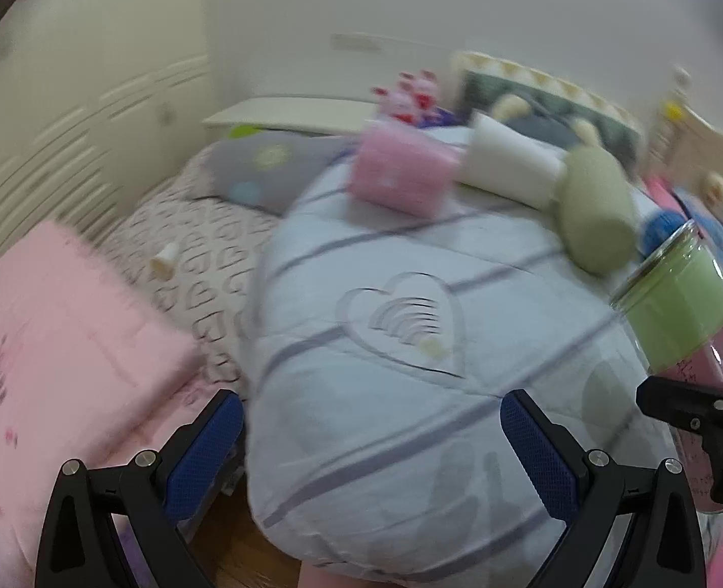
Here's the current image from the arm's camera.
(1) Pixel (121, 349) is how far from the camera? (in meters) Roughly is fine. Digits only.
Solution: 0.38
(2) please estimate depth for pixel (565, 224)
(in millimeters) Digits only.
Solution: 204
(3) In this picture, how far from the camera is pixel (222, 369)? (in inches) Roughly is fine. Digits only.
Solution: 23
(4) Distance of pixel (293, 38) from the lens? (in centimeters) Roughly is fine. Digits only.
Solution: 107
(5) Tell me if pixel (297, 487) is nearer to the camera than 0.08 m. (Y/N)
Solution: N
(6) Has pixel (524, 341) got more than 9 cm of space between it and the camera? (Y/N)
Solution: Y
